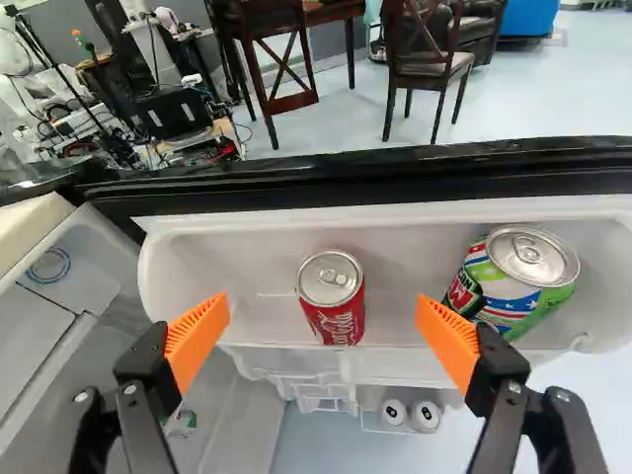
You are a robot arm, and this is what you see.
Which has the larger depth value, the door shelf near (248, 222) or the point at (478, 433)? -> The point at (478, 433) sits farther back.
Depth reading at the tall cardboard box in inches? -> I don't see the tall cardboard box anywhere in the frame.
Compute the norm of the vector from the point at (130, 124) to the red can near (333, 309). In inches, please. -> Approximately 113.8 inches.
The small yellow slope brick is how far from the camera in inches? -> There isn't a small yellow slope brick in this view.
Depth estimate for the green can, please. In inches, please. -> 5.8 inches from the camera.
